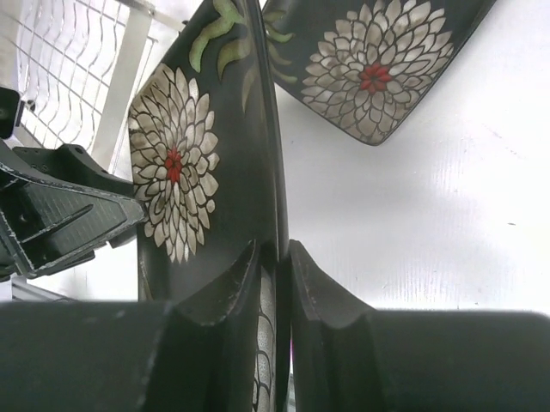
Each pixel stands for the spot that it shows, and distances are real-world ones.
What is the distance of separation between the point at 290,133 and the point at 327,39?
0.322 feet

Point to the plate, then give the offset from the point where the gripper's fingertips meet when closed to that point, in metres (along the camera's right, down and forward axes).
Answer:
(176, 163), offset (-0.062, -0.048, 0.065)

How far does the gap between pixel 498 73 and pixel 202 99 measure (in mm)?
232

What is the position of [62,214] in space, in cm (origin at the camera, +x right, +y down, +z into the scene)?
(-14.1, 0.2, 21.9)

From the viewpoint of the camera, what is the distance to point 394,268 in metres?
0.31

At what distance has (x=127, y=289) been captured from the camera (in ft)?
1.76

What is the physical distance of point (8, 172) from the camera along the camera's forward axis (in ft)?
0.69

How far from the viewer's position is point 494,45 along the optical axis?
26.0 cm

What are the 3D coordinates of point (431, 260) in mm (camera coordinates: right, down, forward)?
(136, 44, 292)

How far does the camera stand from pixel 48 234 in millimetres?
219

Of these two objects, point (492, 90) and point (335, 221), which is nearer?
point (492, 90)

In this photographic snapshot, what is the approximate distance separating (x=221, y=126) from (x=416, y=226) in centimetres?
20.4

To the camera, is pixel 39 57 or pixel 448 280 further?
pixel 39 57

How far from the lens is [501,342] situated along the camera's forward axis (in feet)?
0.10

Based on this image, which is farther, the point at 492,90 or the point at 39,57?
the point at 39,57

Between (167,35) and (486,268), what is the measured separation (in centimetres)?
46.5

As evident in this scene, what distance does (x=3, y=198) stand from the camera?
215 mm

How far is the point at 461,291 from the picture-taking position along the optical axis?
0.28 meters
